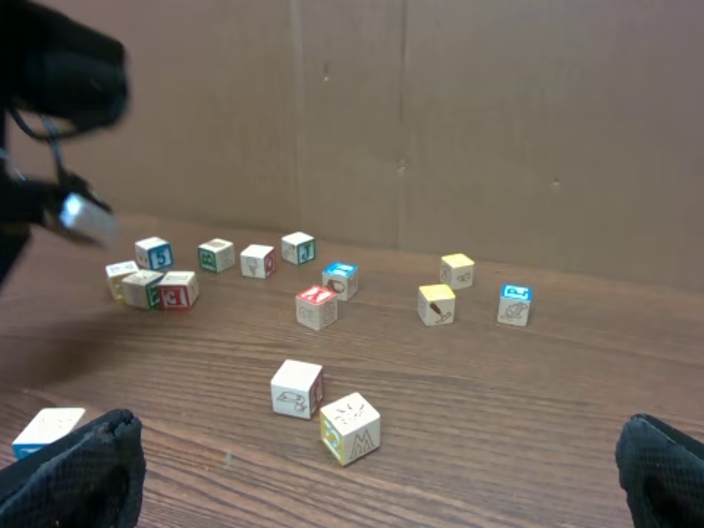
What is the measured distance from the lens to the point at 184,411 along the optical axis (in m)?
0.372

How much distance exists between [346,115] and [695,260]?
1.491 feet

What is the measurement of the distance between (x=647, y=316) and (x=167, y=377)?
477 millimetres

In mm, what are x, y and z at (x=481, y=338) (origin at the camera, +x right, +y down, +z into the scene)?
(126, 72, 453)

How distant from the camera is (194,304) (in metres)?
0.522

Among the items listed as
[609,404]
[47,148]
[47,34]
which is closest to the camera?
[47,34]

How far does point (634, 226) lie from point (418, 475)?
404mm

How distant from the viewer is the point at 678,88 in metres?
0.460

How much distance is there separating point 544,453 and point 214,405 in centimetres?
24.8

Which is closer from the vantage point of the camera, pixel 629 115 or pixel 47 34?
pixel 47 34

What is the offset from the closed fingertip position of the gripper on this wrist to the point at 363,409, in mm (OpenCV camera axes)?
(0, 65, 231)

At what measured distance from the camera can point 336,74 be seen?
0.592 meters

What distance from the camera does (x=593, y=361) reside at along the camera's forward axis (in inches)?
16.35

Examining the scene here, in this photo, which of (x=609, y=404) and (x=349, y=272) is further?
(x=349, y=272)

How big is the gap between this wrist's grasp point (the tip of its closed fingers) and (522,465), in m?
0.265

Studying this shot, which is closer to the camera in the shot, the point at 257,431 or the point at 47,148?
the point at 257,431

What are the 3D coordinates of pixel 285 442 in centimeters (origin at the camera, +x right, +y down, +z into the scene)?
(-4.6, 12.6, 34.1)

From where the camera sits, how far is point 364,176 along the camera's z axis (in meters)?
0.633

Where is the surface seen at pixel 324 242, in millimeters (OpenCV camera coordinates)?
(-37, -30, 679)

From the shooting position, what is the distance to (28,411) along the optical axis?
1.240 ft

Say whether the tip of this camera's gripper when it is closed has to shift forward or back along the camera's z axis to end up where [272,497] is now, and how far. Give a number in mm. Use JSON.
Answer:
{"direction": "forward", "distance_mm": 206}

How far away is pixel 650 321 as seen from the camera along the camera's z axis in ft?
1.547

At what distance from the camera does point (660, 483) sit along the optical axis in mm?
77

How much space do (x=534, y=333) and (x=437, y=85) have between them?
0.304 meters

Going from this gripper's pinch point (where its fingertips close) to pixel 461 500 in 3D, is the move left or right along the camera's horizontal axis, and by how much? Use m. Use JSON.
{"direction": "right", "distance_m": 0.061}

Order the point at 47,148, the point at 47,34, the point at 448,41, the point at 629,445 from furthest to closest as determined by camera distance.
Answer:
1. the point at 47,148
2. the point at 448,41
3. the point at 47,34
4. the point at 629,445

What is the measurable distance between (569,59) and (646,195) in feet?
0.575
